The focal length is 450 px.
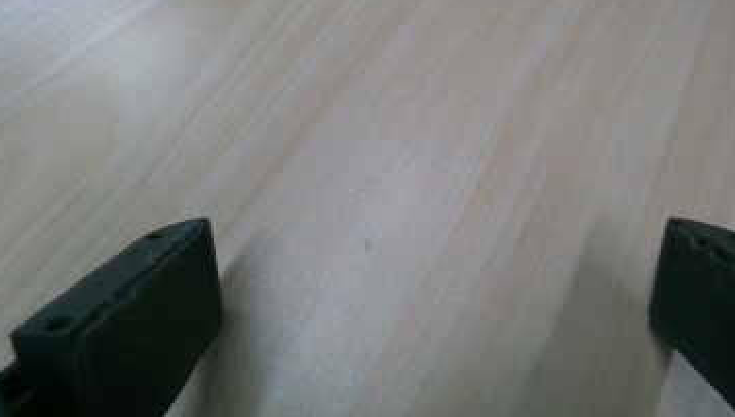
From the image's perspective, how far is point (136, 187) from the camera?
116mm

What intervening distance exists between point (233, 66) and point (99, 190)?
0.05m

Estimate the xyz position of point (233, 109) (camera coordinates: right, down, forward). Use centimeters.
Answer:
(-3.7, -2.7, 12.6)

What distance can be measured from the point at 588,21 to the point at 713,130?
0.05 metres

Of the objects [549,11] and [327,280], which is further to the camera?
[549,11]

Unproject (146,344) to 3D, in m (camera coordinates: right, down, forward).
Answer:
(-0.033, 0.021, 0.069)

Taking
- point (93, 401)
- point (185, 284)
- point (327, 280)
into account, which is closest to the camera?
point (93, 401)

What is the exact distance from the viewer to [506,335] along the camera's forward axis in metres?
0.10

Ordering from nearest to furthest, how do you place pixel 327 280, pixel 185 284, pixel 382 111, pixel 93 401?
pixel 93 401 → pixel 185 284 → pixel 327 280 → pixel 382 111

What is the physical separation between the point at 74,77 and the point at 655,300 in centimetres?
16.3

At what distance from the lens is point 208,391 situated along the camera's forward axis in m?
0.09

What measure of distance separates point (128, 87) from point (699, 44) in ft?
0.56

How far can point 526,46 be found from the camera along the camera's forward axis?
0.430 ft

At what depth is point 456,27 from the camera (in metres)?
0.14

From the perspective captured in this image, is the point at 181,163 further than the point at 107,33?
No

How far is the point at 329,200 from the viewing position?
0.11 metres

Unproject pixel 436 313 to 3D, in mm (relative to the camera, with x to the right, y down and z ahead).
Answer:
(15, 23, 98)

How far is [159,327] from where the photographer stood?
72 millimetres

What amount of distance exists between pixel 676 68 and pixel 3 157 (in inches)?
7.42

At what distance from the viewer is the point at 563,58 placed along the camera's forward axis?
128mm

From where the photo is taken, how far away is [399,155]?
0.12 meters

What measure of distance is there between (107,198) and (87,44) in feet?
0.19
